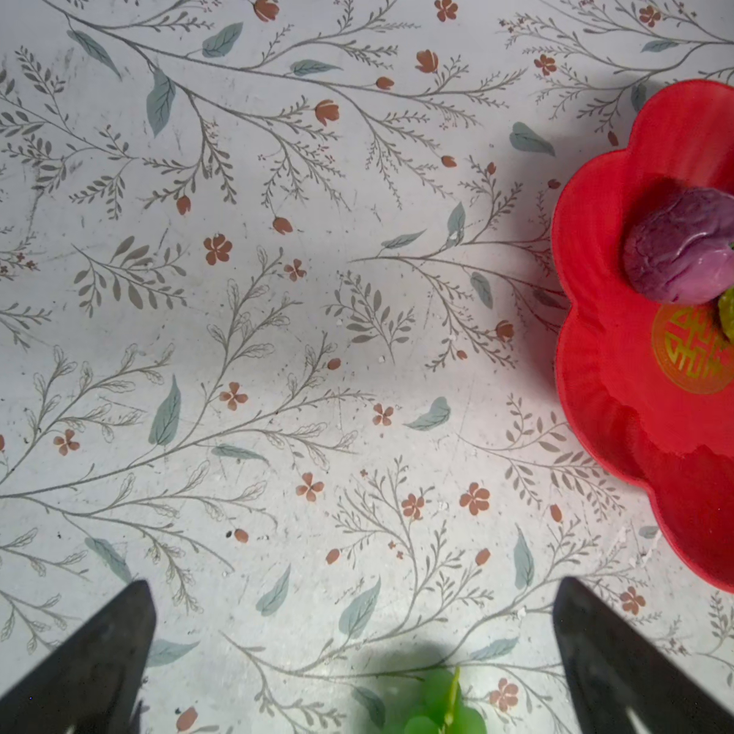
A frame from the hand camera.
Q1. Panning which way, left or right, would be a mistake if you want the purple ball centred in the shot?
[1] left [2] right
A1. 1

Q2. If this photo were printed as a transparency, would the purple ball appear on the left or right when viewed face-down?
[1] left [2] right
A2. 1

